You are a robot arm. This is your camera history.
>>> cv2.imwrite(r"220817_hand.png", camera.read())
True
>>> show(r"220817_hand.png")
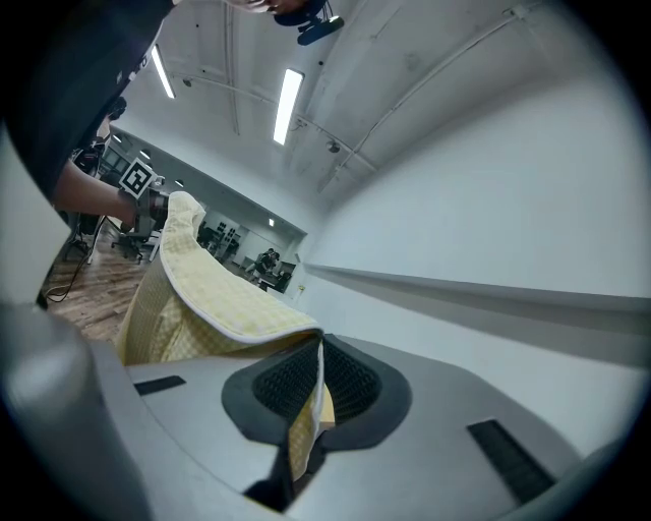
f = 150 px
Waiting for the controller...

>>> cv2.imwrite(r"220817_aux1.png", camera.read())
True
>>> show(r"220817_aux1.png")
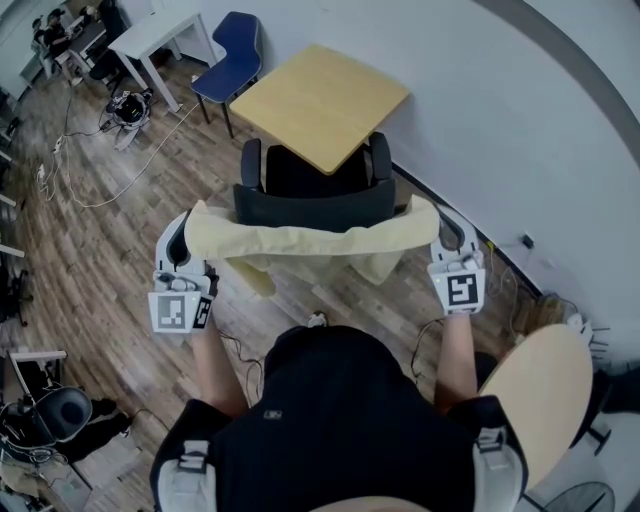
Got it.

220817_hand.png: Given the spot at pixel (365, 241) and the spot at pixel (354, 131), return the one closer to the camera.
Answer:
Comparing the spot at pixel (365, 241) with the spot at pixel (354, 131), the nearer to the camera is the spot at pixel (365, 241).
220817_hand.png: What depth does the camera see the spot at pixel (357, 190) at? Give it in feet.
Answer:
From the lens, the spot at pixel (357, 190) is about 7.9 ft away.
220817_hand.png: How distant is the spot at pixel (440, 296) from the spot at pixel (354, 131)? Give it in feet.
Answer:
The estimated distance from the spot at pixel (440, 296) to the spot at pixel (354, 131) is 7.8 ft.
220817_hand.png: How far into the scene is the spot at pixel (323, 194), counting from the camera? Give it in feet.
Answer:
The spot at pixel (323, 194) lies at roughly 11.7 ft from the camera.
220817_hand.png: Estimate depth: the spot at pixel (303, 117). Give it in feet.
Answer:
Relative to the camera, the spot at pixel (303, 117) sits at a depth of 5.5 ft.
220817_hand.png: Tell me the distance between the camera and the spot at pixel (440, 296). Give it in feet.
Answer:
The estimated depth of the spot at pixel (440, 296) from the camera is 2.2 ft.
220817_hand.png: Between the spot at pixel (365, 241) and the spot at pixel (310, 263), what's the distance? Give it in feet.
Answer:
The distance from the spot at pixel (365, 241) to the spot at pixel (310, 263) is 5.1 ft.
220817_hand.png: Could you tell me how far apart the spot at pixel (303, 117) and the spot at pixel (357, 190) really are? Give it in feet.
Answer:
The estimated distance from the spot at pixel (357, 190) to the spot at pixel (303, 117) is 4.6 ft.
